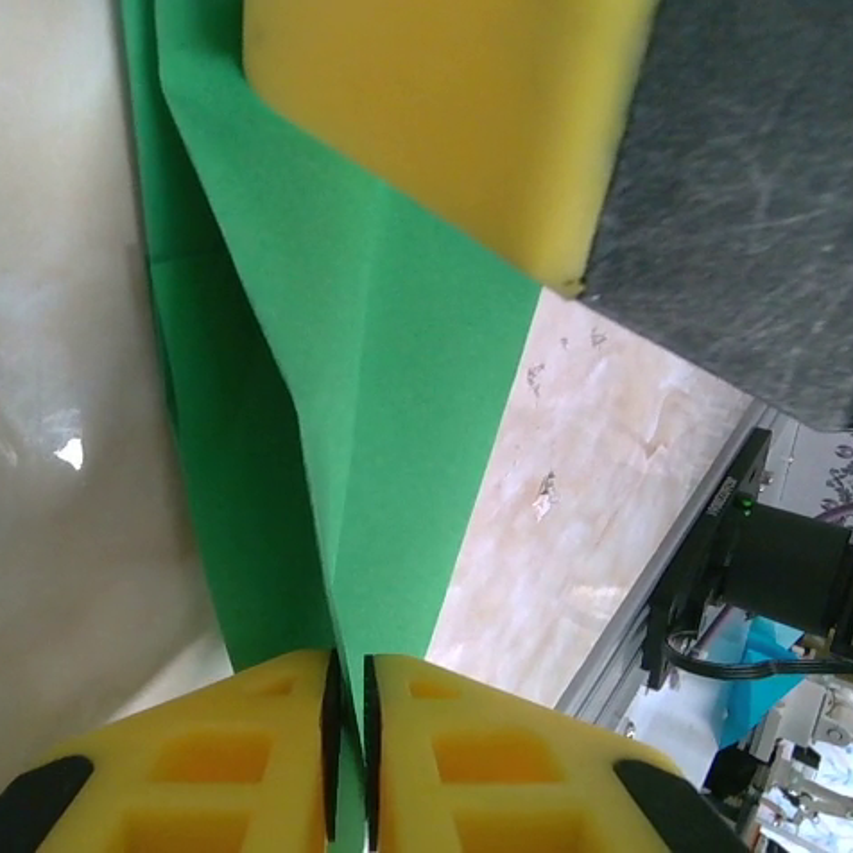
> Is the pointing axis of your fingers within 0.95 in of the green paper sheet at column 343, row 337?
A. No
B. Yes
A. No
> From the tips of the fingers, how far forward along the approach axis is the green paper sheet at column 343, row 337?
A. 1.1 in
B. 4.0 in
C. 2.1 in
A. 1.1 in
